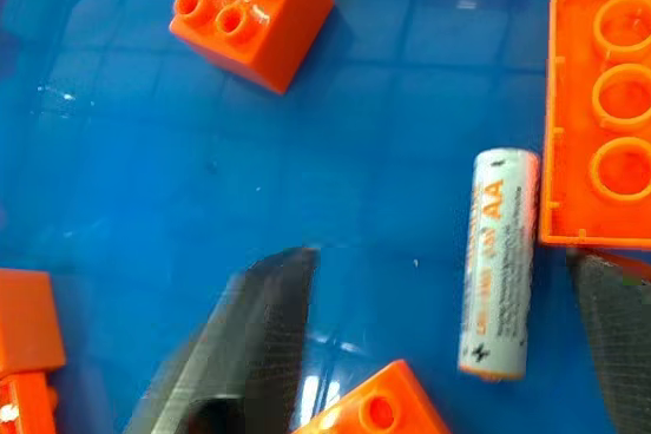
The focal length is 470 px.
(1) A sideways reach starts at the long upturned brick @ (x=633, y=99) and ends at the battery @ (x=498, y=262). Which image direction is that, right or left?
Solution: left
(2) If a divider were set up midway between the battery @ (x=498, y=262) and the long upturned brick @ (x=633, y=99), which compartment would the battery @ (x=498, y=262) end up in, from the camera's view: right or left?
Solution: left
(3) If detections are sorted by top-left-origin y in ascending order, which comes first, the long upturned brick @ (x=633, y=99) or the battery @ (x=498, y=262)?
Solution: the long upturned brick
